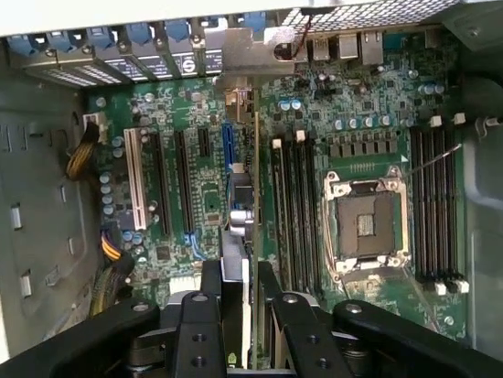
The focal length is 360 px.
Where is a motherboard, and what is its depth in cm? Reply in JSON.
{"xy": [361, 221], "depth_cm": 31.8}
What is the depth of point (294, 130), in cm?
30.5
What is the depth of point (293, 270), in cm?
31.7
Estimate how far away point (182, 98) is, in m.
0.309
